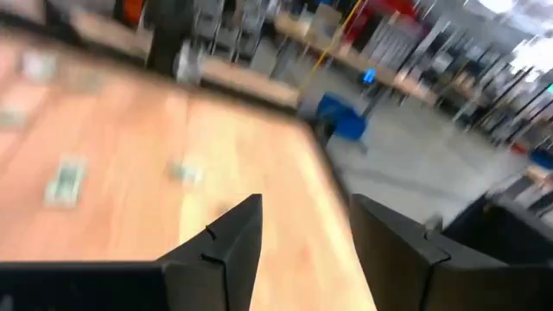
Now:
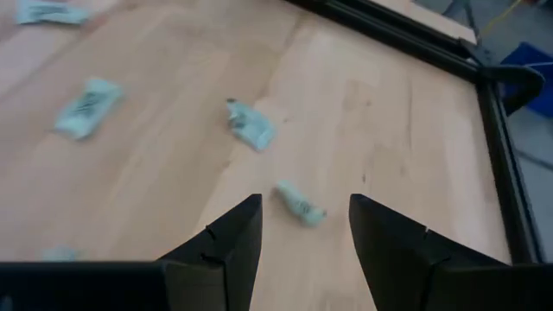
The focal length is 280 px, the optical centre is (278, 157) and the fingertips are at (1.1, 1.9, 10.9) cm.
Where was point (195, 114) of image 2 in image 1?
[147, 170]
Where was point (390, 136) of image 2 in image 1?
[270, 168]
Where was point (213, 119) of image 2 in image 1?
[161, 173]
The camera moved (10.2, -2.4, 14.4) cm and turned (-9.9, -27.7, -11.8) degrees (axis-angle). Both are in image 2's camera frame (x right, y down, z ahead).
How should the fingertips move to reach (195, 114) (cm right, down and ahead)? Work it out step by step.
In image 1: (147, 170)
Lens distortion: small
With the camera's turn undone = (147, 170) rotated by (9.9, 27.7, 11.8) degrees = (295, 110)
Disparity in x = 295 - 195 = 100 px
Pixels from centre = 295 - 278 = 17 px
Depth = (focal length * move right - pixels from centre * move ahead) / disparity = (280 * 10.2 - 17 * 14.4) / 100 = (2856 - 244.8) / 100 = 2611.2 / 100 = 26.1 cm
Right of the camera = (x - centre x) * depth / focal length = (195 - 278) * 26.1 / 280 = -7.7 cm
Down from the camera = (y - centre y) * depth / focal length = (114 - 157) * 26.1 / 280 = -4.0 cm
Offset = (right, down, depth) - fingertips = (-7.7, -4.0, 26.1) - (1.1, 1.9, 10.9) = (-8.8, -5.9, 15.2) cm
Between the fingers? no
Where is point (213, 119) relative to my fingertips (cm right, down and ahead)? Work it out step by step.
In image 1: (161, 173)
Lens distortion: small
With the camera's turn undone = (161, 173) rotated by (9.9, 27.7, 11.8) degrees = (306, 115)
Disparity in x = 306 - 213 = 93 px
Pixels from centre = 306 - 278 = 28 px
Depth = (focal length * move right - pixels from centre * move ahead) / disparity = (280 * 10.2 - 28 * 14.4) / 93 = (2856 - 403.2) / 93 = 2452.8 / 93 = 26.4 cm
Right of the camera = (x - centre x) * depth / focal length = (213 - 278) * 26.4 / 280 = -6.1 cm
Down from the camera = (y - centre y) * depth / focal length = (119 - 157) * 26.4 / 280 = -3.6 cm
Offset = (right, down, depth) - fingertips = (-6.1, -3.6, 26.4) - (1.1, 1.9, 10.9) = (-7.2, -5.5, 15.5) cm
Between the fingers? no
